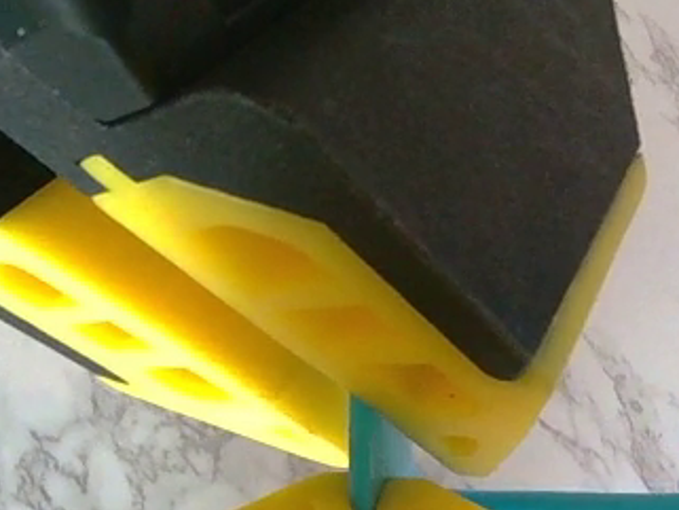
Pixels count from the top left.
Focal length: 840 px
Pixel (326, 17) further away than pixel (246, 462)? Answer yes or no. -> No
Of pixel (43, 312) and pixel (443, 66), which one is farther from the camera? -> pixel (43, 312)
How much farther from the camera is pixel (631, 428) than pixel (159, 111) in cm? Number only. -> 24.5
What distance separates pixel (159, 111) from pixel (443, 66) in cm? Number only. -> 2.3
How far into the scene is pixel (362, 17), counting from the camera in cm? Number only. -> 6.0
From pixel (326, 17), how far is pixel (631, 428) in cm? Number only. -> 27.3
